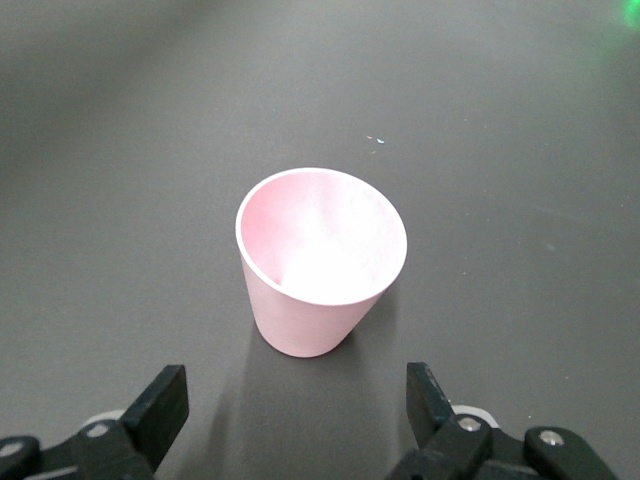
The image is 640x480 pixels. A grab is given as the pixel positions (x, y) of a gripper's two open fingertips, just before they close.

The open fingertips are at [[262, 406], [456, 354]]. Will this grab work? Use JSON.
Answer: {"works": false, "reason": "misses"}

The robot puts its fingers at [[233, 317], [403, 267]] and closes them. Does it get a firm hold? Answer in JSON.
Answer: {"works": true}

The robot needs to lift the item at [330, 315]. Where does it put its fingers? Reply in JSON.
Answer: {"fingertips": [[223, 242], [402, 285]]}

